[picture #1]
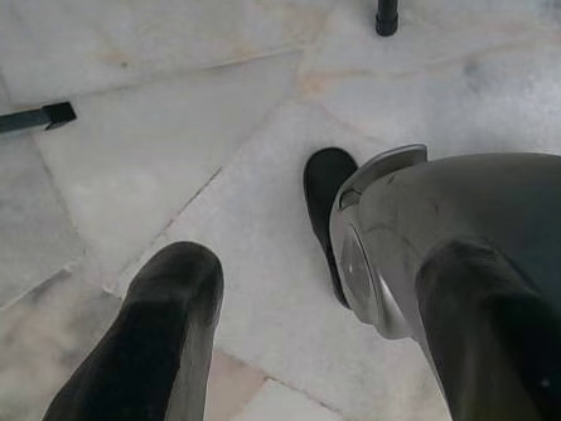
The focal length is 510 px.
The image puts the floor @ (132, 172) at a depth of 592 millimeters.
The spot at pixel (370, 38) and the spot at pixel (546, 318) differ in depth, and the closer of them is the spot at pixel (546, 318).
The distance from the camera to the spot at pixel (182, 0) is 566 millimeters.
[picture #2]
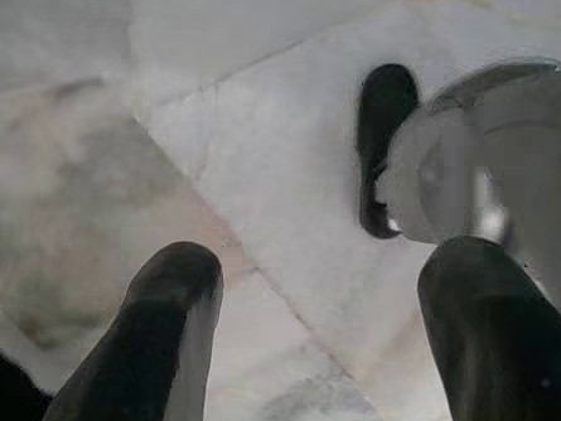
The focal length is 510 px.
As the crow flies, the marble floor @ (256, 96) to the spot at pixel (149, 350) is 533 millimeters.
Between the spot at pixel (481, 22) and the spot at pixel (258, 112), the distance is 256 millimeters.
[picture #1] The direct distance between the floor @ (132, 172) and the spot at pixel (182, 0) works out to 196 millimeters.
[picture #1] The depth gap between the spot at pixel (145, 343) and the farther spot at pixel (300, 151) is 522 millimeters.
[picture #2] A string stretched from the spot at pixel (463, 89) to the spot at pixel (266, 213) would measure 355 millimeters.
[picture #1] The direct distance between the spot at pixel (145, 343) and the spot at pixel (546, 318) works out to 55 millimeters.
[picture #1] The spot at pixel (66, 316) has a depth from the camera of 617 millimeters.
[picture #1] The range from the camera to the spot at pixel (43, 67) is 579 millimeters.
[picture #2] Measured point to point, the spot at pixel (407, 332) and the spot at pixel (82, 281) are 413 millimeters apart.
